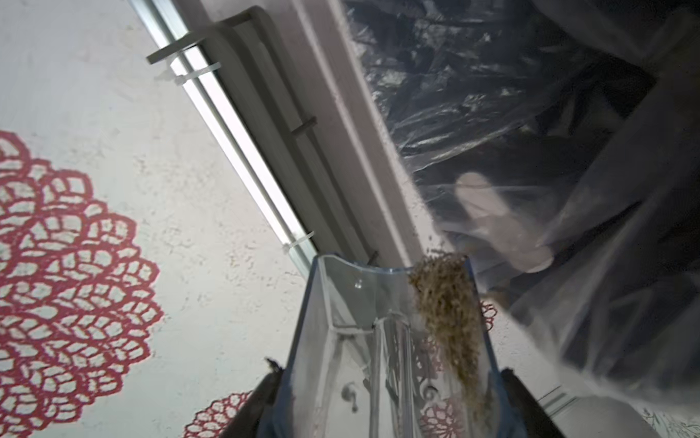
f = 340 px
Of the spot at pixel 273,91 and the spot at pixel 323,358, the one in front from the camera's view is the spot at pixel 323,358.
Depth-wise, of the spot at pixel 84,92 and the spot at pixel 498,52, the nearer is the spot at pixel 498,52.
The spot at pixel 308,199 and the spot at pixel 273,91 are 0.085 metres apart.
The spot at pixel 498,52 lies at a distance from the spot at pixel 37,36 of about 0.380 metres.
